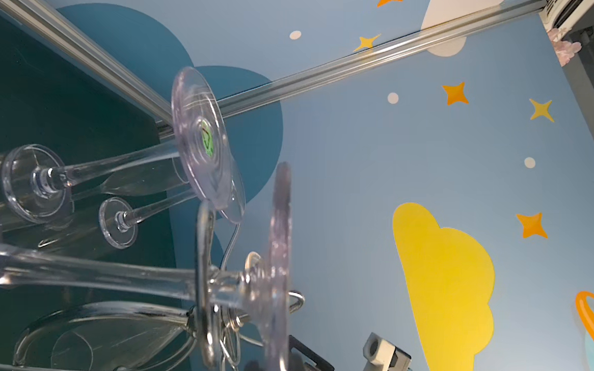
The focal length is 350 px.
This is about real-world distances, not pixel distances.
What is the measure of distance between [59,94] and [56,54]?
0.071 m

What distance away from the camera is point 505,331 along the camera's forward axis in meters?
0.739

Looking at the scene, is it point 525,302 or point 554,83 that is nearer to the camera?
point 525,302

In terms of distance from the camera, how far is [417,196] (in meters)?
0.800

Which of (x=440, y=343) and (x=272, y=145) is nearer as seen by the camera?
(x=440, y=343)

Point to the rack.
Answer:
(207,286)

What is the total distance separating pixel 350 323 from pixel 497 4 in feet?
2.381

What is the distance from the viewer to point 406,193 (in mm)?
804

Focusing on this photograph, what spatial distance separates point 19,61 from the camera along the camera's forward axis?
1.573ft

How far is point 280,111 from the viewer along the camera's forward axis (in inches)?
34.50

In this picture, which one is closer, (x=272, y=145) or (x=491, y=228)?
(x=491, y=228)

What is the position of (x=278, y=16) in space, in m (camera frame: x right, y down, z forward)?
(-0.038, -0.289, 0.633)

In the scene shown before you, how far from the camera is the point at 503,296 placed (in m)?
0.748

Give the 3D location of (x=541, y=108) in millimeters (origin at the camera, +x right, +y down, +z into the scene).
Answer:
(518, -155, 787)

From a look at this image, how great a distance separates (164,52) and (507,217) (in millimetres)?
761

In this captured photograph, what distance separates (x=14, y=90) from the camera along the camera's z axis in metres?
0.460

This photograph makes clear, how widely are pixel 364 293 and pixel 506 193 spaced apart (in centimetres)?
35.8

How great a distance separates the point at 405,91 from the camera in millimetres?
834
